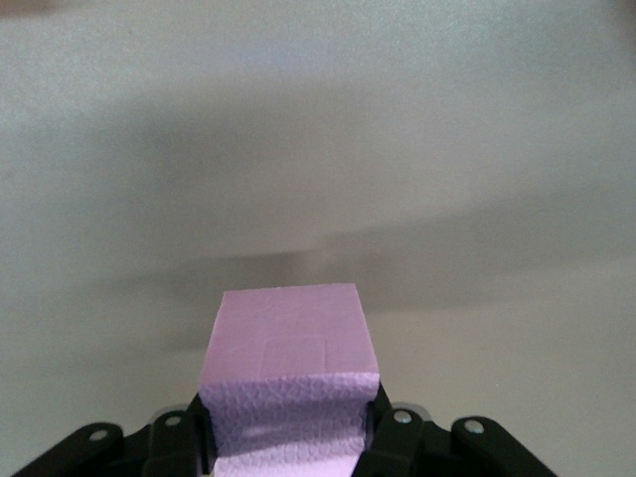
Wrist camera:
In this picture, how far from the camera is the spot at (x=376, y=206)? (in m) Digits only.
0.226

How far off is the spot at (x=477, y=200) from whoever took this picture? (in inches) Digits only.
8.8

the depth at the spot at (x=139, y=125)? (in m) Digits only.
0.207

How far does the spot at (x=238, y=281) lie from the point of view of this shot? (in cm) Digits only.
24.9

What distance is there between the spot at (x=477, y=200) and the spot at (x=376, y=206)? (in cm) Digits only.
5.9

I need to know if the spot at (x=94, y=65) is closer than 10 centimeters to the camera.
no

